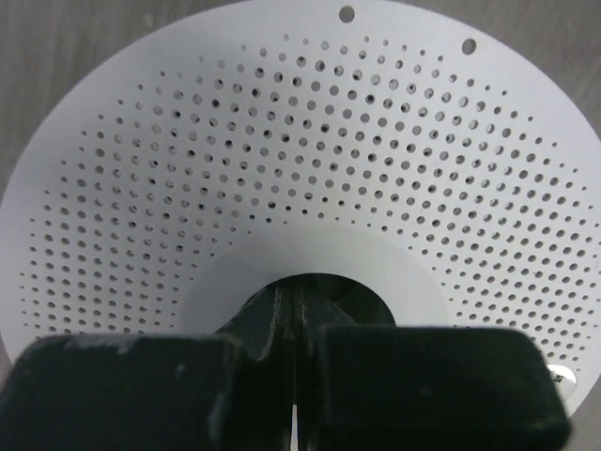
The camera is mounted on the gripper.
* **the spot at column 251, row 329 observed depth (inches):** 3.2
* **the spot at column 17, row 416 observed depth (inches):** 1.2
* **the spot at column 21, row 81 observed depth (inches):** 5.8
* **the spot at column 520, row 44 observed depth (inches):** 5.7
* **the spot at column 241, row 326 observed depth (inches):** 3.3
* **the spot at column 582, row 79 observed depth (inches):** 5.9
